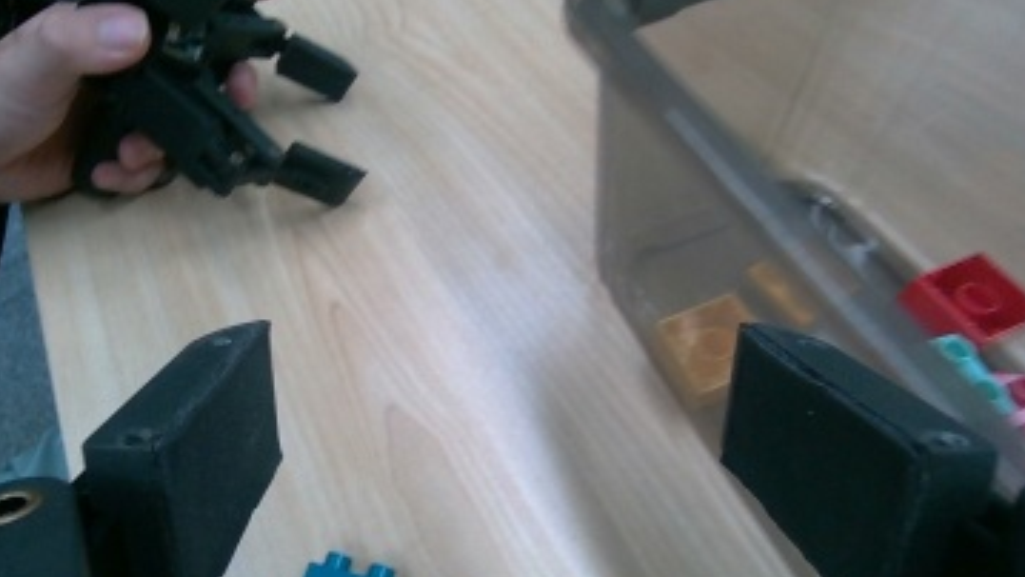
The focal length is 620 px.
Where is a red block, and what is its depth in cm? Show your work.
Pixel: (966, 301)
Endpoints: (952, 264), (991, 340)
Apparent size = sqrt((991 - 952)^2 + (340 - 264)^2) = 85 px
Actual size: about 3.1 cm
Depth = focal length * actual size / apparent size = 620 * 3.1 / 85 = 22.6 cm
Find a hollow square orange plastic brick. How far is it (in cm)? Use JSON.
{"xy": [698, 332], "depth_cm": 20.0}
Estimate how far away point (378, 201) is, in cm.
31.4
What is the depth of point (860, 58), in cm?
24.6
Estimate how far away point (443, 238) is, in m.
0.297
